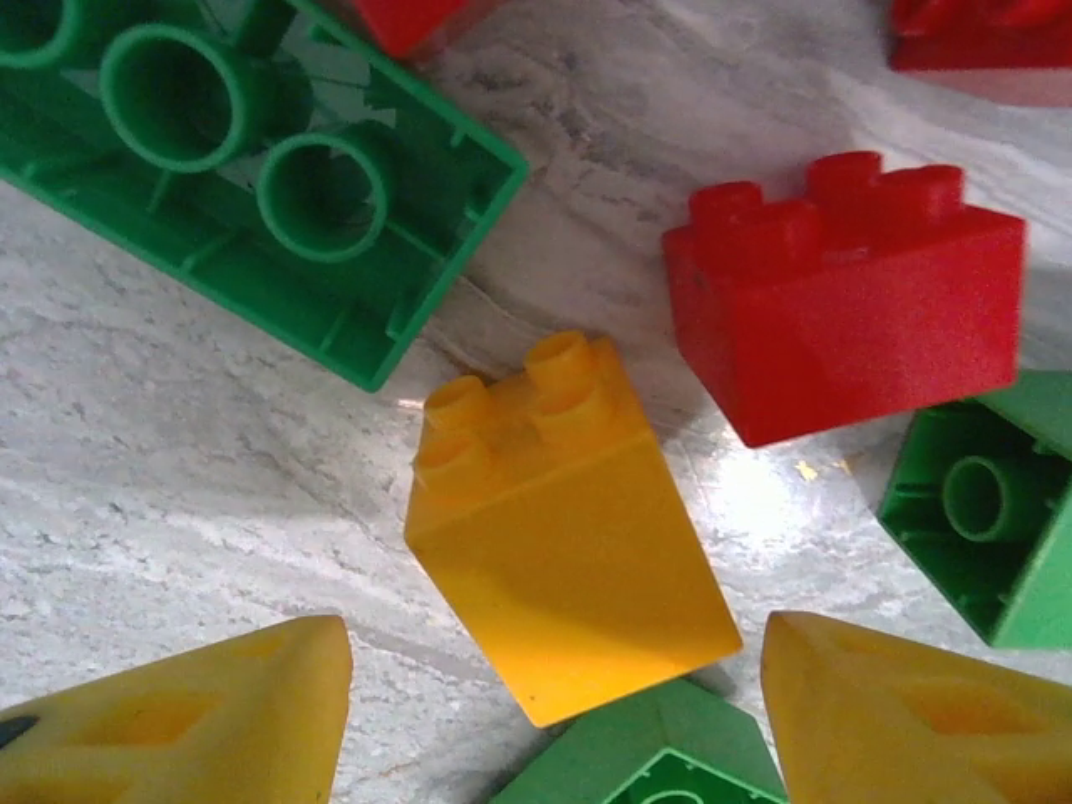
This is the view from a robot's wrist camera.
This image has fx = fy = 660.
Input: In a y-up frame laid over the photo, is the y component of the offset vector from the green lego located at (237, 141) toward the small yellow block located at (548, 526) positive or negative?
Output: negative
Input: If a sheet were pulled sideways across the picture so it covered the small yellow block located at (548, 526) before the green lego located at (237, 141), which side would it come from, right or left?
Output: right
Input: If I push the green lego located at (237, 141) from its right side, will it move toward the centre or away from the centre of the photo?
Output: away from the centre
Input: Reading the image from its top edge downward, does the green lego located at (237, 141) come after the small yellow block located at (548, 526)?
Output: no
